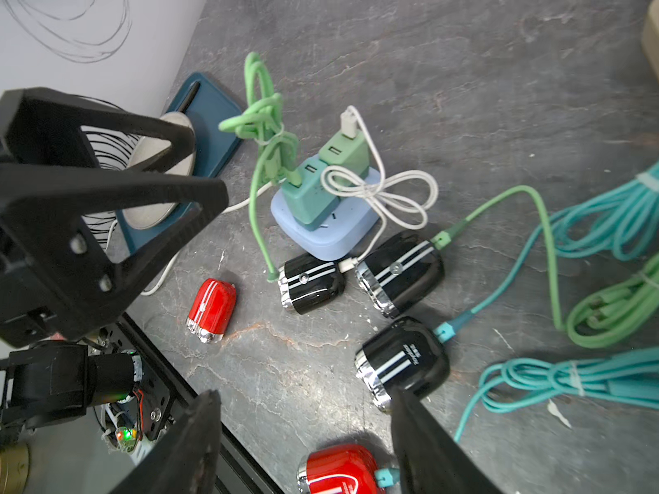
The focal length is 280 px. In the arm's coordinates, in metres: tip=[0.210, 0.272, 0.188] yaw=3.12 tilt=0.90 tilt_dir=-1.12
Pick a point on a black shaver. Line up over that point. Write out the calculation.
Black shaver: at (401, 363)
Spot straight below the gripper: (401, 368)
Gap right in the picture ≈ 0.001 m
Gap up in the picture ≈ 0.003 m
Picture right, in the arm's axes = (cos(yaw), sin(yaw)) = (cos(3.12), sin(3.12)) = (-1.000, 0.022)
Picture up, in the arm's axes = (-sin(yaw), cos(yaw)) = (-0.022, -1.000)
Move = gap right × picture right + gap up × picture up = 0.001 × (-1.000, 0.022) + 0.003 × (-0.022, -1.000) = (-0.001, -0.003) m
Target = tip + move = (0.210, 0.272) + (-0.001, -0.003) = (0.209, 0.269) m
Length of the move = √((-0.001)² + (-0.003)²) = 0.003 m
Lined up before moving (within 0.02 m)? 0.003 < 0.02, so yes
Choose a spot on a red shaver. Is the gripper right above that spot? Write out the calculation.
Red shaver: at (340, 470)
Spot straight below the gripper: (401, 368)
Gap right in the picture ≈ -0.056 m
Gap up in the picture ≈ -0.075 m
Picture right, in the arm's axes = (cos(yaw), sin(yaw)) = (cos(3.12), sin(3.12)) = (-1.000, 0.022)
Picture up, in the arm's axes = (-sin(yaw), cos(yaw)) = (-0.022, -1.000)
Move = gap right × picture right + gap up × picture up = -0.056 × (-1.000, 0.022) + (-0.075) × (-0.022, -1.000) = (0.058, 0.074) m
Target = tip + move = (0.210, 0.272) + (0.058, 0.074) = (0.268, 0.346) m
Length of the move = √(0.058² + 0.074²) = 0.094 m
Lined up (within 0.02 m)? 0.094 ≥ 0.02, so no
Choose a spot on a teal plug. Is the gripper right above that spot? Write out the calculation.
Teal plug: at (387, 474)
Spot straight below the gripper: (401, 368)
Gap right in the picture ≈ -0.021 m
Gap up in the picture ≈ -0.074 m
Picture right, in the arm's axes = (cos(yaw), sin(yaw)) = (cos(3.12), sin(3.12)) = (-1.000, 0.022)
Picture up, in the arm's axes = (-sin(yaw), cos(yaw)) = (-0.022, -1.000)
Move = gap right × picture right + gap up × picture up = -0.021 × (-1.000, 0.022) + (-0.074) × (-0.022, -1.000) = (0.023, 0.074) m
Target = tip + move = (0.210, 0.272) + (0.023, 0.074) = (0.233, 0.346) m
Length of the move = √(0.023² + 0.074²) = 0.077 m
Lined up (within 0.02 m)? 0.077 ≥ 0.02, so no
